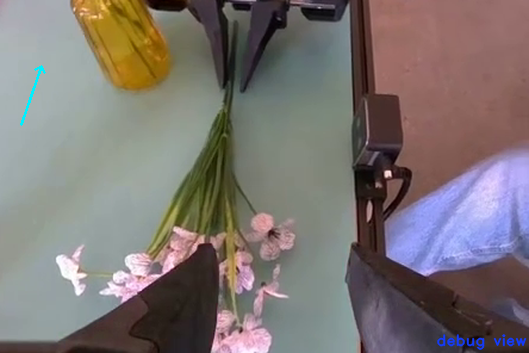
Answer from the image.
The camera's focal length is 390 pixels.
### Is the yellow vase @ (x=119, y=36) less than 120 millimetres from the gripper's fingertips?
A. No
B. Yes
A

